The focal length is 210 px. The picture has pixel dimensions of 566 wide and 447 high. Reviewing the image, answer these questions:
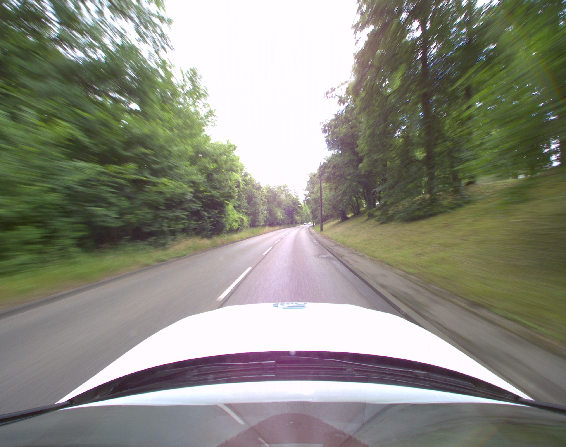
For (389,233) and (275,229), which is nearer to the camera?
(389,233)

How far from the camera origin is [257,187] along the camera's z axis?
32032 mm

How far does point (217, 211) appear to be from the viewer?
17234mm

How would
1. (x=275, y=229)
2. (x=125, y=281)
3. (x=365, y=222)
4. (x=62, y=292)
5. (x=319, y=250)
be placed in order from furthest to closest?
(x=275, y=229)
(x=365, y=222)
(x=319, y=250)
(x=125, y=281)
(x=62, y=292)

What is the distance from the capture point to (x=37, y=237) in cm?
529

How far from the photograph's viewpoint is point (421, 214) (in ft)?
37.6

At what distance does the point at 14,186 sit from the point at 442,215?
1418cm

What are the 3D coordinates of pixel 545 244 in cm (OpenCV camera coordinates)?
(550, 48, 450)

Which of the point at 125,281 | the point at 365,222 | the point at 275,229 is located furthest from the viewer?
the point at 275,229

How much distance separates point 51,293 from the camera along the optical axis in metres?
4.34

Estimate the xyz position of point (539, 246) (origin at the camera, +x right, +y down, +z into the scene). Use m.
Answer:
(5.38, 0.52, 4.52)

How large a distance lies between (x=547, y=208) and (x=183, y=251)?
1288 centimetres

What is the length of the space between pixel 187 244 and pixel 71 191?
5000 millimetres

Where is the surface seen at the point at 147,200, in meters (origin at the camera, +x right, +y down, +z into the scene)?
(-5.80, -0.88, 8.77)

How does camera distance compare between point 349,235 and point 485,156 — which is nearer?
point 485,156

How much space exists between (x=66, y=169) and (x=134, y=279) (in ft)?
13.6

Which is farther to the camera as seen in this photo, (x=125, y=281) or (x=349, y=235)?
(x=349, y=235)

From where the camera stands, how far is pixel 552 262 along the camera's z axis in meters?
3.86

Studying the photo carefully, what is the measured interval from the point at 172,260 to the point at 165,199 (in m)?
2.69

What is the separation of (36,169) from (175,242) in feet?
20.1

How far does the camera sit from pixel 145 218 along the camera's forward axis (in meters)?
8.78

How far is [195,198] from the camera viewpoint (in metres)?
13.0

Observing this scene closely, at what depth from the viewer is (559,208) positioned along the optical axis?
5777mm
